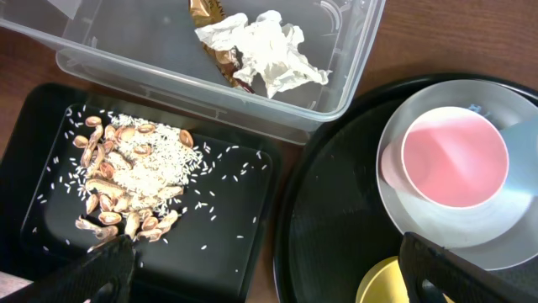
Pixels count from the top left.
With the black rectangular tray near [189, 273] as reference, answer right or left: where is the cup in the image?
Right.
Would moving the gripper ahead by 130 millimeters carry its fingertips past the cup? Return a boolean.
False
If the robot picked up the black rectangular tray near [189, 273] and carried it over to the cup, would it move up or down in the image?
Up.
